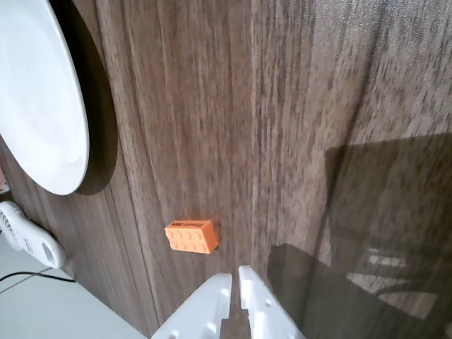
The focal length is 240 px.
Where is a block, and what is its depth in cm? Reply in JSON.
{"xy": [191, 236], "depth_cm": 15.6}
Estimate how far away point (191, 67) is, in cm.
12.4
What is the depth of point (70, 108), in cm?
19.4
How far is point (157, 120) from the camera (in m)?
0.152
